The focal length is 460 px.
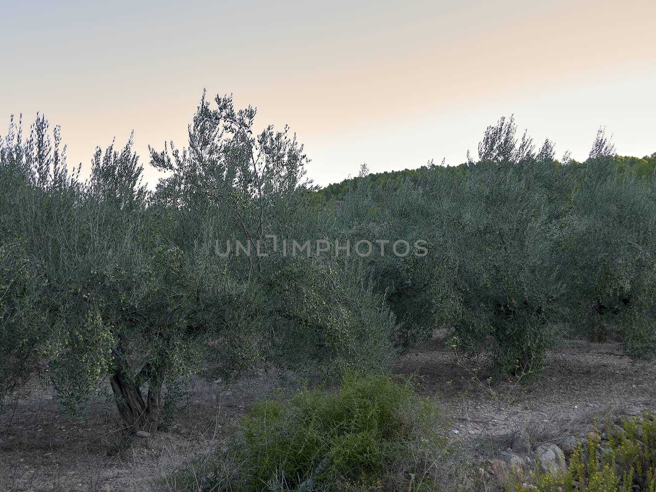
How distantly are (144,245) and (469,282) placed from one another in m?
7.84

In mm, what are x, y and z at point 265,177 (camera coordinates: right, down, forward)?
(-1181, -1293, 8683)

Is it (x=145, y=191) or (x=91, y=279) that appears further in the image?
(x=145, y=191)

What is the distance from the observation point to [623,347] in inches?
521

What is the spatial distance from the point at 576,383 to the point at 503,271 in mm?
4609

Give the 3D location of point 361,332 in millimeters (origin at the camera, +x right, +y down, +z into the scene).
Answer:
(717, 1867, 9968)

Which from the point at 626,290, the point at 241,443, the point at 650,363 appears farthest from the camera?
the point at 650,363

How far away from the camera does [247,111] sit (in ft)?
28.9

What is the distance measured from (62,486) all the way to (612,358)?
54.6ft

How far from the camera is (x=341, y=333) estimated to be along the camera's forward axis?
8.76m

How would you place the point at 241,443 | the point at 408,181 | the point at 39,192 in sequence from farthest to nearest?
the point at 408,181 > the point at 39,192 > the point at 241,443

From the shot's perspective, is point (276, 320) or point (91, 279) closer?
point (91, 279)

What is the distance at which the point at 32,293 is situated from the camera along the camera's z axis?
19.1ft

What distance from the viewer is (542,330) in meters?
11.7

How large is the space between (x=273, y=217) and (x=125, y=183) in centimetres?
318

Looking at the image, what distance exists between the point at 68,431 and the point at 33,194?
556 centimetres

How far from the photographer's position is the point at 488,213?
1186 centimetres

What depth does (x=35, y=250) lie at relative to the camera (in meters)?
6.37

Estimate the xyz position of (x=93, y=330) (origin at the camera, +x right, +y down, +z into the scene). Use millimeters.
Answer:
(-3209, 1153, 6225)

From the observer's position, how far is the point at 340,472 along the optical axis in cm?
487

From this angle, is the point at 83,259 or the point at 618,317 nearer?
the point at 83,259

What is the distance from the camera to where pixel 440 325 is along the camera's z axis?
12.1 metres

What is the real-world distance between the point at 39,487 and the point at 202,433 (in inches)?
127
